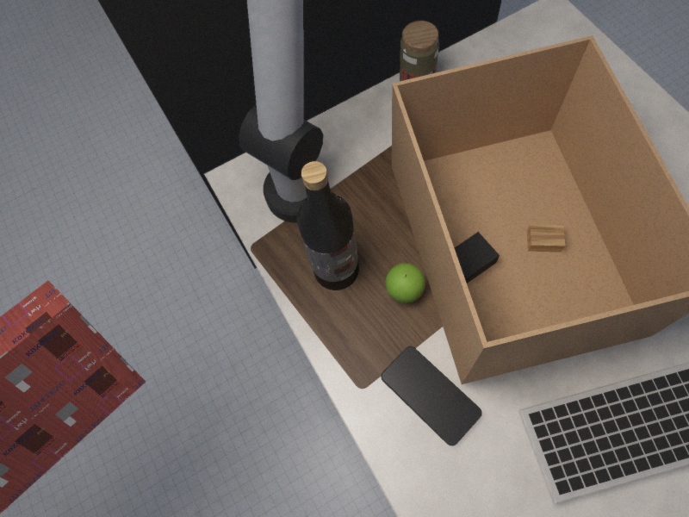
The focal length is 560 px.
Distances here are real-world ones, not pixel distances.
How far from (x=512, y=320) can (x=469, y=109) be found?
1.120ft

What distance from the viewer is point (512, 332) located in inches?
34.16

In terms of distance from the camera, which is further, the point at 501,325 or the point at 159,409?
the point at 159,409

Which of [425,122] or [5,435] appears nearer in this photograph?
[5,435]

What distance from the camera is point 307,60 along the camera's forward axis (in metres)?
1.17

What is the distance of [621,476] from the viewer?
76.5 centimetres

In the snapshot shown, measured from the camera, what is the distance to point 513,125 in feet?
3.17

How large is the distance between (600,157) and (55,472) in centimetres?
161.6

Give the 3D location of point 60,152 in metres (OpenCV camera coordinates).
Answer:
(-1.036, -0.385, 2.044)

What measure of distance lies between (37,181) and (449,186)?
5.403ft

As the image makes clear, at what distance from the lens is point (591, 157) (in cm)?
88.9

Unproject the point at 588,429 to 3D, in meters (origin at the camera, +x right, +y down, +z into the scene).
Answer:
(0.345, 0.242, 0.792)

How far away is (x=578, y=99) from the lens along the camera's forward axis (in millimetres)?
885

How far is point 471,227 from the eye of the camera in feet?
3.09

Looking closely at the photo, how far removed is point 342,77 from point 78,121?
1.29 metres

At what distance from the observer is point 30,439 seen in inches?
25.43

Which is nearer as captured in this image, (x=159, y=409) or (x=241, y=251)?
(x=159, y=409)
